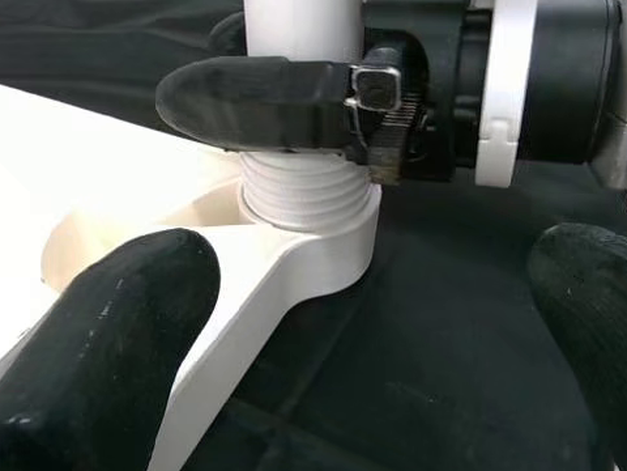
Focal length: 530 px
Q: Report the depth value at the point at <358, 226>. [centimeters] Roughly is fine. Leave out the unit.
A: 20
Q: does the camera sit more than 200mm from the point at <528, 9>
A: nope
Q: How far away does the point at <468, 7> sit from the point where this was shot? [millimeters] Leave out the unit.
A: 130
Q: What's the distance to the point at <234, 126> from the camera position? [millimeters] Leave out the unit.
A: 146
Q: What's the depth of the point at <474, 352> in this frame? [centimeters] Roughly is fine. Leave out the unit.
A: 21
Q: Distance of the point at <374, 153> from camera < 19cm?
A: yep
